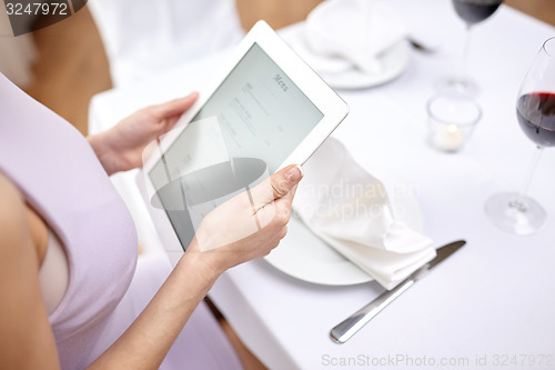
Please identify which of the white tablet computer and the lit candle is nearest the camera.
Between the white tablet computer and the lit candle, the lens is nearest to the white tablet computer.
How far does the folded white napkin located at (x=357, y=217) lie from the point of view of this shot?
The folded white napkin located at (x=357, y=217) appears at a camera distance of 89.9 centimetres.
distance from camera to the tealight candle holder?
The tealight candle holder has a depth from the camera of 109.4 centimetres.
In the actual world, the tealight candle holder located at (x=451, y=121) is how far from the lit candle located at (x=447, y=137)?
The estimated distance from the lit candle located at (x=447, y=137) to the tealight candle holder located at (x=451, y=121) is 4.5 centimetres.
please estimate depth for the spot at (x=510, y=57)
From the look of it, the spot at (x=510, y=57) is 124.6 centimetres from the camera.
Distance between the folded white napkin located at (x=357, y=217) and the white tablet computer located at (x=239, y=132) please
Measured in 3D, the distance from the folded white napkin located at (x=357, y=217) to the white tablet computer located at (x=239, y=132) is 17.5 centimetres.
